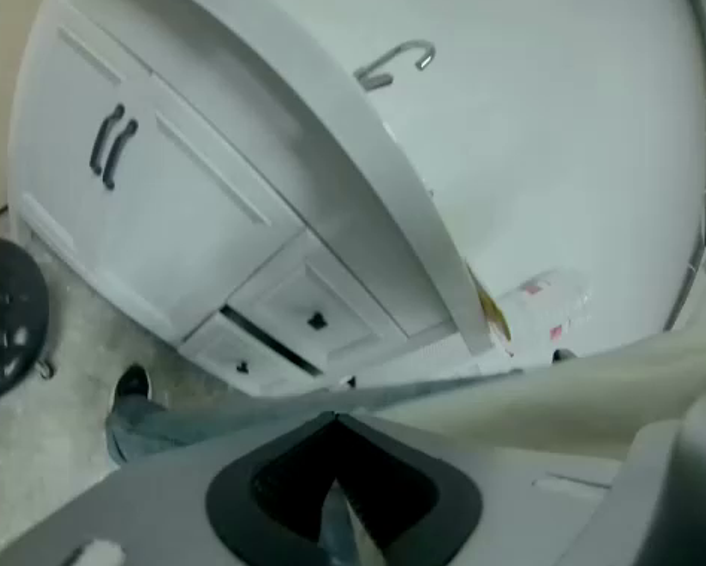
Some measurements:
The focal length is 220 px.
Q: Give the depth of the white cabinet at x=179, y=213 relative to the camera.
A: 30.4 centimeters
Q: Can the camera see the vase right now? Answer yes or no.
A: No
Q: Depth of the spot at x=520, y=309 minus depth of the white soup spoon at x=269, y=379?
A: I can't answer that: there isn't a white soup spoon in the photo.
